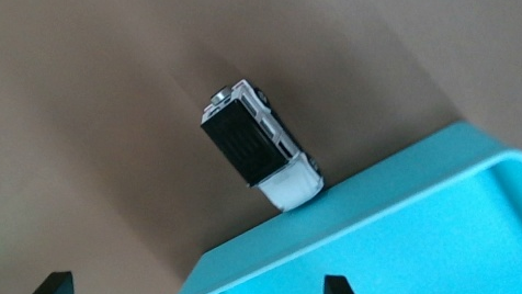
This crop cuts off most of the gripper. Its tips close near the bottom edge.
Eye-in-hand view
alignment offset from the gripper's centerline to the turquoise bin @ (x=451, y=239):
Right: 8.7 in and down: 2.7 in
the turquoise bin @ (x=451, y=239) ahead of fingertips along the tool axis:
8.9 in
